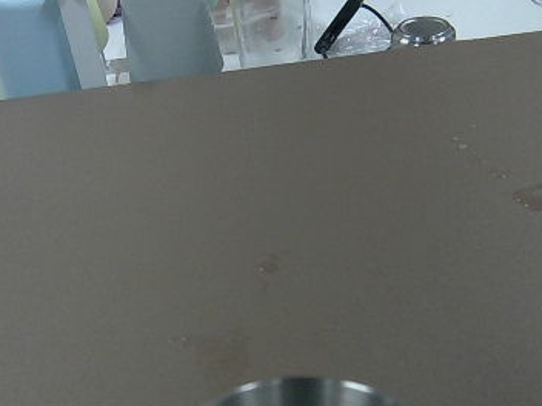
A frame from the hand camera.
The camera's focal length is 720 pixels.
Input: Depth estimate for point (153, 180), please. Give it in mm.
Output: 396 millimeters
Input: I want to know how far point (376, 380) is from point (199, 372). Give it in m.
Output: 0.069 meters
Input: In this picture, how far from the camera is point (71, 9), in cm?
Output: 50.1 centimeters
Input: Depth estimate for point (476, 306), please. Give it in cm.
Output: 29.2 centimeters
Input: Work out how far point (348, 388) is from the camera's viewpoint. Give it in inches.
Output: 7.2 inches
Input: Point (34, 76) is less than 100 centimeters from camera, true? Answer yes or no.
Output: yes
